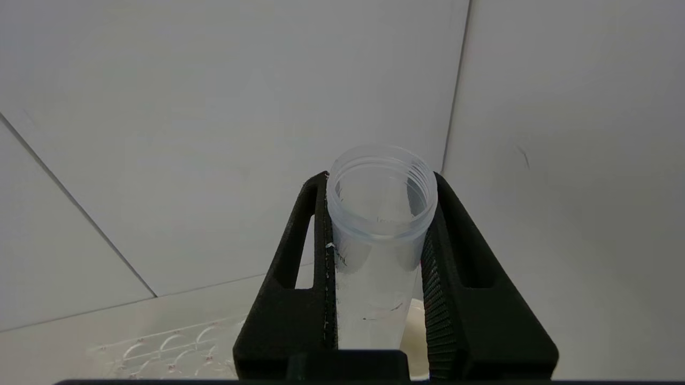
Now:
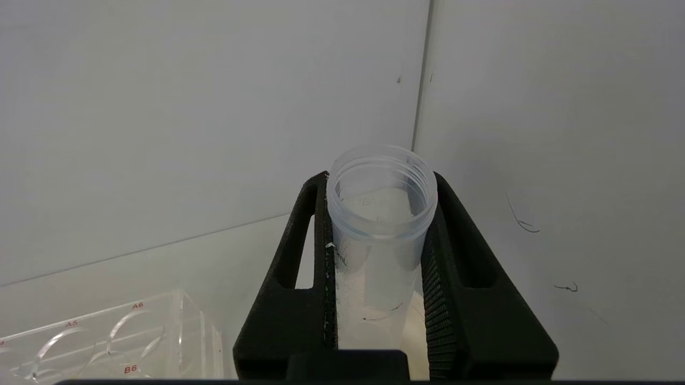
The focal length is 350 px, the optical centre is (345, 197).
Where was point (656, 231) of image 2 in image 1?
[544, 285]
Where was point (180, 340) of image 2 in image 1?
hidden
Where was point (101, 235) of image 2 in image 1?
[238, 265]
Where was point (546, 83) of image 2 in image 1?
[503, 208]
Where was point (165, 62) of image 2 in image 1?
[301, 175]
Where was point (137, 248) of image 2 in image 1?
[254, 274]
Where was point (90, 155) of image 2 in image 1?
[248, 220]
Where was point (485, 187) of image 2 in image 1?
hidden
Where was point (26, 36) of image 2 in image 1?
[242, 168]
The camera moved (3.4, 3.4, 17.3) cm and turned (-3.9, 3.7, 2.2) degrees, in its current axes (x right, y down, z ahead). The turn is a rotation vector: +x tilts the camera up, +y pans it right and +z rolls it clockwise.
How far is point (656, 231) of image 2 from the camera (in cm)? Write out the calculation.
Same point in image 1: (544, 285)
Lens distortion: small
Corrected for the turn = (544, 285) rotated by (3.9, -3.7, -2.2) degrees = (515, 251)
Shift in x = 515 - 656 = -141 px
Pixels from centre = 515 - 345 = 170 px
Depth = (focal length * move right - pixels from centre * move ahead) / shift = (350 * 3.4 - 170 * 17.3) / (-141) = (1190 - 2941) / (-141) = -1751 / (-141) = 12.4 cm
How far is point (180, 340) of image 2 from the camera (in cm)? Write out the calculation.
Same point in image 1: hidden, so can't triangulate
Depth by eye: about 19.9 cm
